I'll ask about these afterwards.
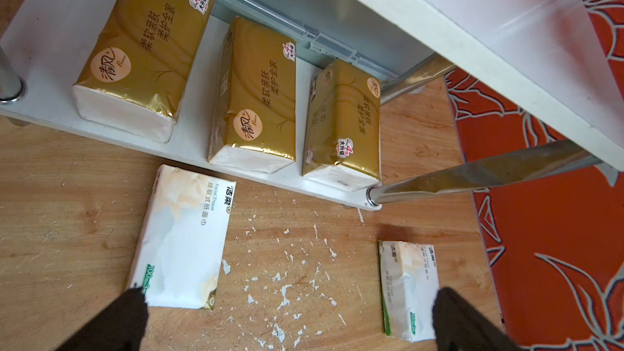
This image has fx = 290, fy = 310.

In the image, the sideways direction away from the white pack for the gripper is left.
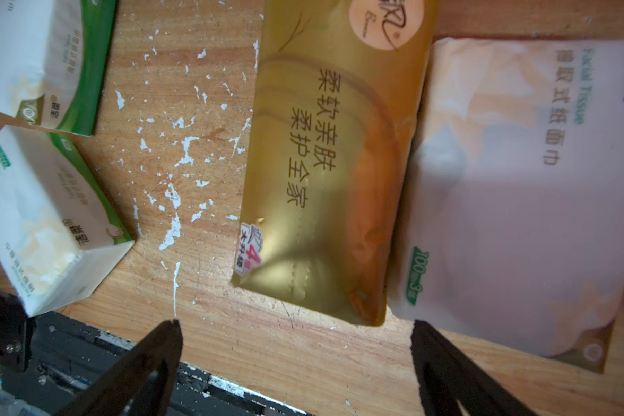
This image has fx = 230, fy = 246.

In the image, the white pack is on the right.
